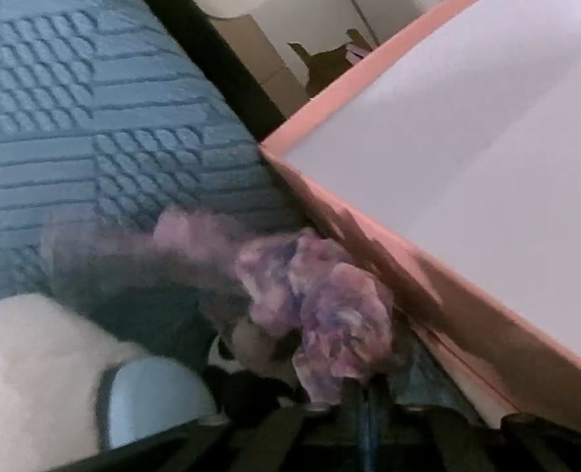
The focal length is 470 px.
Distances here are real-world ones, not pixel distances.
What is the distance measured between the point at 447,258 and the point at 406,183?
0.214 feet

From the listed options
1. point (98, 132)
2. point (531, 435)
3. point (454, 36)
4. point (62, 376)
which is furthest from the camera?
point (454, 36)

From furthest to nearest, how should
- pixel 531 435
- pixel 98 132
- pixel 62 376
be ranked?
pixel 98 132
pixel 62 376
pixel 531 435

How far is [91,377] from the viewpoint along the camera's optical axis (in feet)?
0.69

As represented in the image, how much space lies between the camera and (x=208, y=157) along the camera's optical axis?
0.853 feet

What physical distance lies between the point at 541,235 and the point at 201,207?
0.656ft

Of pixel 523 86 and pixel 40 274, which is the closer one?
pixel 40 274

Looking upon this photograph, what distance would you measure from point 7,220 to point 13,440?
5.09 inches

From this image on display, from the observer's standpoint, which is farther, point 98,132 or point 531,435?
point 98,132

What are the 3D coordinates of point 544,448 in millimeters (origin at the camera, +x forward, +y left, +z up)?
(67, -43, -37)

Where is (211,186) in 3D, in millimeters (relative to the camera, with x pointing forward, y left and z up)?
(267, 45, 29)

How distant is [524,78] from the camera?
32.6cm

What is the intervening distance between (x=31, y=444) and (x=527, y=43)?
0.42 m

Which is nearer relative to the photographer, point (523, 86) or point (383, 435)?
point (383, 435)

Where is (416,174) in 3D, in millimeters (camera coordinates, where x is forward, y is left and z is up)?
(319, -87, 44)

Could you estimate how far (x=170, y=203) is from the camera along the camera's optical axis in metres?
0.27

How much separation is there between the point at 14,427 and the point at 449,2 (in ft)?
1.18

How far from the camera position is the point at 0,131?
0.23 metres

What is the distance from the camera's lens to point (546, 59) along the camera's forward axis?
0.33m

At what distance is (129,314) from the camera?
0.29 metres

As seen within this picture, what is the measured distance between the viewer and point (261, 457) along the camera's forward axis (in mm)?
74

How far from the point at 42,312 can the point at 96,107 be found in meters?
0.11

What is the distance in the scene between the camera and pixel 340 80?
0.903ft
